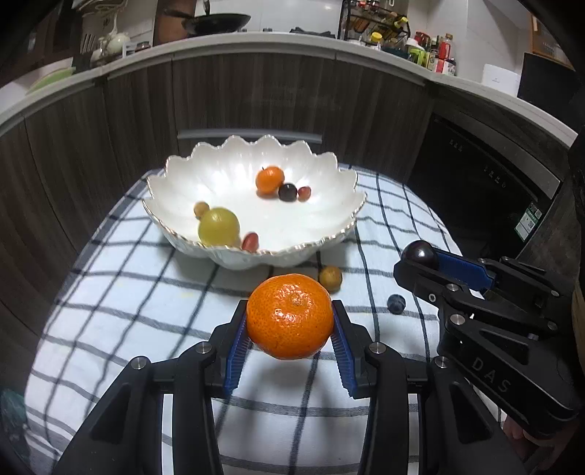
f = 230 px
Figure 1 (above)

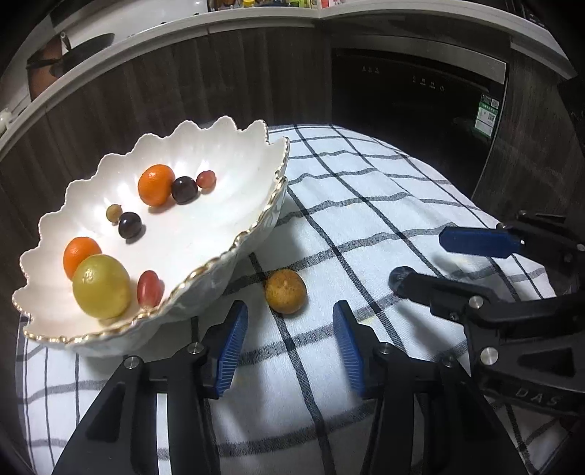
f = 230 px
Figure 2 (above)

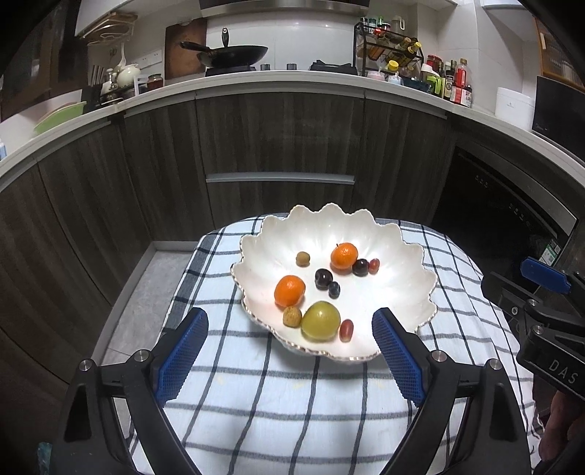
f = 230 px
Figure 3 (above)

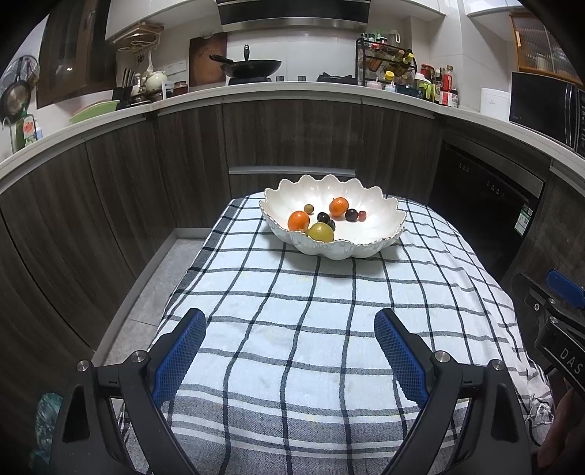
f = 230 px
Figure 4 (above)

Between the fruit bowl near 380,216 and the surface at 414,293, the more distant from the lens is the fruit bowl near 380,216.
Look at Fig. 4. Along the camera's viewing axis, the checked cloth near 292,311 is twelve inches out.
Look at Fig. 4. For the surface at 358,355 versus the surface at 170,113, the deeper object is the surface at 170,113.
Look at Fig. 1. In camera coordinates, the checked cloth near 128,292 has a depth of eight inches.
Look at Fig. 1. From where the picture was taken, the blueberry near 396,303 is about nine inches away.
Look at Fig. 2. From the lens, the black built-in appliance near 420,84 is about fourteen inches away.
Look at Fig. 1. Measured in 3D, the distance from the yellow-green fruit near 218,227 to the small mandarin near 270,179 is five inches.
